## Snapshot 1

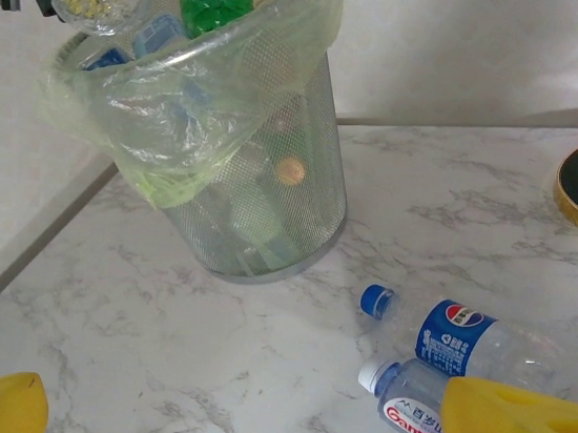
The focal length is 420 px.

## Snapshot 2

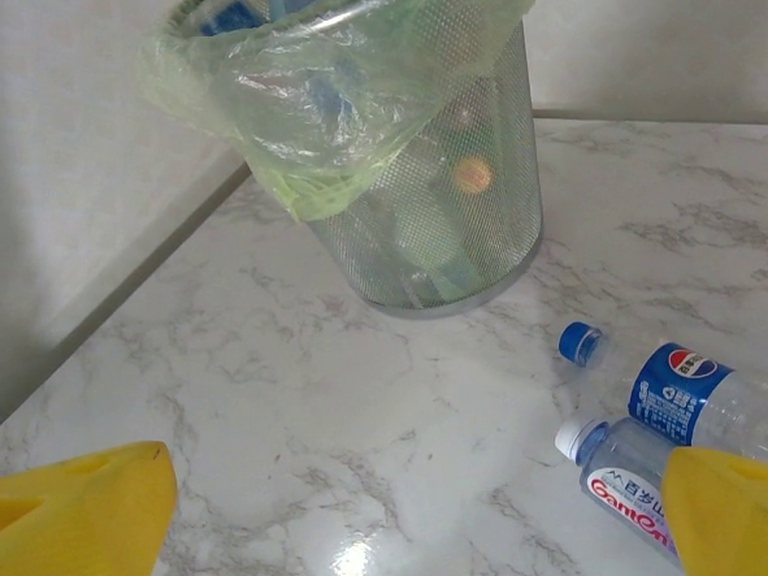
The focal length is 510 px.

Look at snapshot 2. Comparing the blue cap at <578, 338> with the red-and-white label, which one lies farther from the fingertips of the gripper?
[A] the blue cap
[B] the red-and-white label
[A] the blue cap

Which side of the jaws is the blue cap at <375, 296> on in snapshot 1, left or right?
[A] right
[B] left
[A] right

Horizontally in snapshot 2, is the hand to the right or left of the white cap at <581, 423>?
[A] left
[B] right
[A] left

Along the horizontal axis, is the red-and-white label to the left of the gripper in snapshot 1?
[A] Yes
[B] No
[B] No

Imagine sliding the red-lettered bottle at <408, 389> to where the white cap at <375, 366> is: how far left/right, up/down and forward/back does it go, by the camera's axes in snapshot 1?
left: 0.015m, up: 0.008m, forward: 0.029m

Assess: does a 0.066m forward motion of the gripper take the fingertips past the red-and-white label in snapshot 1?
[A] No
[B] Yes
[A] No

